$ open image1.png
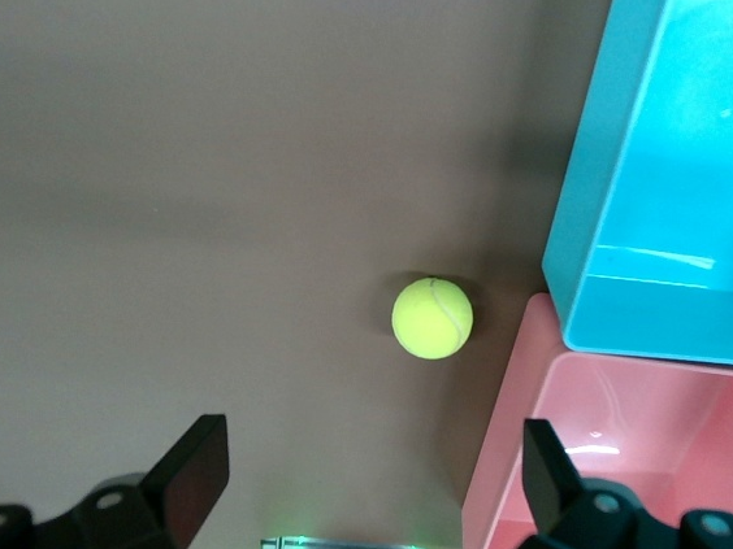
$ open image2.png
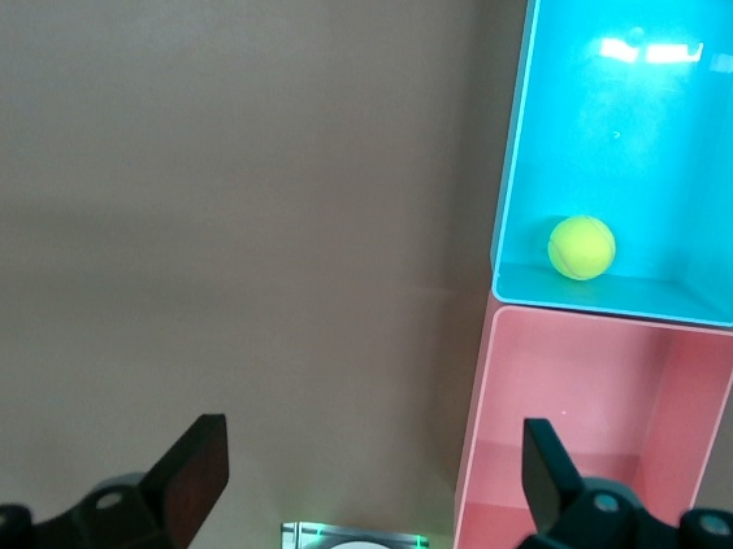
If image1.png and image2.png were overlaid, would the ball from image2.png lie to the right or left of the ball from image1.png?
right
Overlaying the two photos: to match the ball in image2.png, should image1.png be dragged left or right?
right
